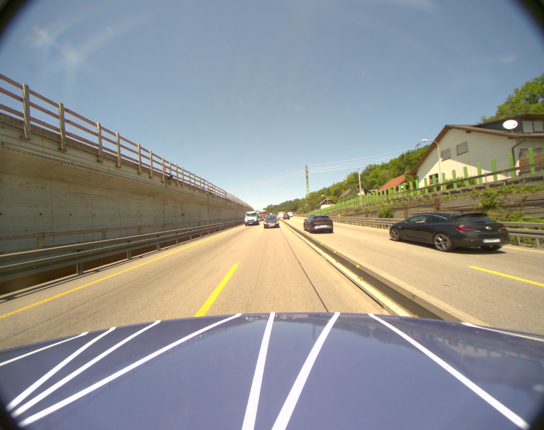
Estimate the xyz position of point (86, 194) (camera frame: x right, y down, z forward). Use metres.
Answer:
(-9.34, -1.11, 9.54)

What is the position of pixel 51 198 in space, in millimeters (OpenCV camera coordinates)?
(-9355, -769, 8056)

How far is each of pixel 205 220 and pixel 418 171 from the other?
3294 cm

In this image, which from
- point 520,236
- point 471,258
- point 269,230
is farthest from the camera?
point 269,230

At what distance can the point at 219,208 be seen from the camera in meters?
33.5

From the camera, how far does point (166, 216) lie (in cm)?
1659

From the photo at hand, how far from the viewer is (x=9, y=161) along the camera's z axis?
6.20 m

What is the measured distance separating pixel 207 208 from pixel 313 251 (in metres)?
21.9

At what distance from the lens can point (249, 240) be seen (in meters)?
12.7

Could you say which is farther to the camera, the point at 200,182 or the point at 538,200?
the point at 200,182

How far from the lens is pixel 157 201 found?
15430 millimetres

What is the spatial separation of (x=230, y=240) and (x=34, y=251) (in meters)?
8.47

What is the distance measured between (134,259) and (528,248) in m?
13.8

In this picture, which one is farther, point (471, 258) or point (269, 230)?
point (269, 230)

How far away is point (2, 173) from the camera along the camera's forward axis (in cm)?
647

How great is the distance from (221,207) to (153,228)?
21.8 m

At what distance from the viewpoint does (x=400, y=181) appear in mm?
47847

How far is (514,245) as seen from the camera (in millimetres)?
4868

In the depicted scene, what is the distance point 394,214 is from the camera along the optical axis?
1672cm

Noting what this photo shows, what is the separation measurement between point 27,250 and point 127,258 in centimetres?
316

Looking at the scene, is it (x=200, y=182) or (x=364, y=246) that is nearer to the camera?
(x=364, y=246)

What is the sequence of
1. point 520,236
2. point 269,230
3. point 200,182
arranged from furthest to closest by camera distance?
point 200,182 > point 269,230 > point 520,236

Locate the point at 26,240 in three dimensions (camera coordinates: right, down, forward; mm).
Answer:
(-7902, 750, 6129)
